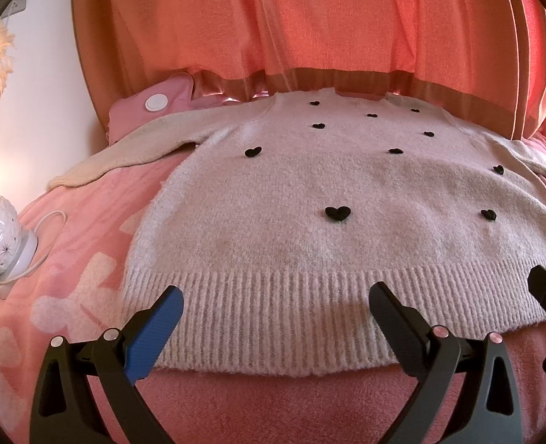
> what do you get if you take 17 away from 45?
28
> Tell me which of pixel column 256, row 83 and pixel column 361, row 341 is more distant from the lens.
Pixel column 256, row 83
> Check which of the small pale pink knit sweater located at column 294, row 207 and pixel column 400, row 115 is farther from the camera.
Pixel column 400, row 115
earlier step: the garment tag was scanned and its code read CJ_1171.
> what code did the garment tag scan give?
the tag's code was CJ_1171.
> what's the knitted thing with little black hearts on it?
it's a sweater laid out flat.
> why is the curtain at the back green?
it isn't green, the curtain is orange-red.
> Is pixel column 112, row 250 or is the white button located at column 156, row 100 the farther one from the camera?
The white button located at column 156, row 100
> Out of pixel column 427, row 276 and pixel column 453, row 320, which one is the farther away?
Pixel column 427, row 276
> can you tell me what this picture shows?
a pale knit sweater with black hearts is spread out on a pinkish cloth in front of an orange curtain, with dark gripper fingers at the bottom.
